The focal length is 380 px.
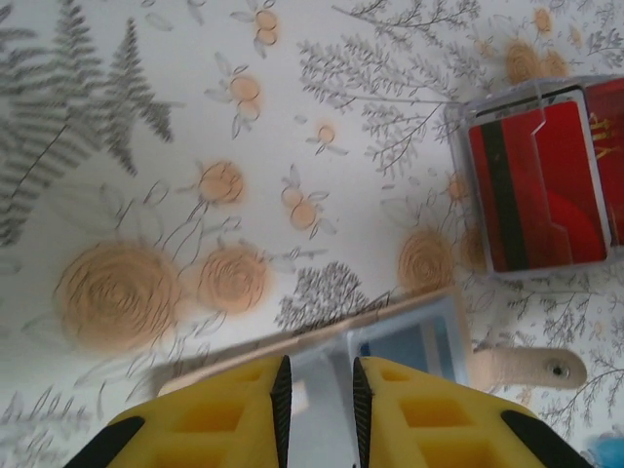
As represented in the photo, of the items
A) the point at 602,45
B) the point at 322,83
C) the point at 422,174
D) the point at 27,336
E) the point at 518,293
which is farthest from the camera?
the point at 602,45

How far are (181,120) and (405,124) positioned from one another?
11.9 centimetres

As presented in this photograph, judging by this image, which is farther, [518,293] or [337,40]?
[518,293]

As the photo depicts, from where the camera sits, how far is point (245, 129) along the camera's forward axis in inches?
6.47

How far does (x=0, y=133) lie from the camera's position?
12.4cm

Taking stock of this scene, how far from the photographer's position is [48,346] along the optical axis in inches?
4.87

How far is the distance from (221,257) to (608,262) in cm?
19.6

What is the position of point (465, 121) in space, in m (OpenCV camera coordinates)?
(0.091, -0.068, 0.228)

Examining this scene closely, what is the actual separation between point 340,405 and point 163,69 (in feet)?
0.508

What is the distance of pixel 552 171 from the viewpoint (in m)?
0.200

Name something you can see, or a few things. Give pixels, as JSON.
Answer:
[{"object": "clear case", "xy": [468, 109]}]

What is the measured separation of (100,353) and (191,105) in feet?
0.327

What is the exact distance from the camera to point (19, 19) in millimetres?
129

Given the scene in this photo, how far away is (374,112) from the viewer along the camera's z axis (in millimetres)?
199

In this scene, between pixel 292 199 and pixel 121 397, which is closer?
pixel 121 397

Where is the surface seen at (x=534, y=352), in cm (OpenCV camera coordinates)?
(12.0, 6.4, 20.5)

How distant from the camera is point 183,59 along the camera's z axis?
0.155 m

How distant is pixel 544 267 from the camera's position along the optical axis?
0.204m
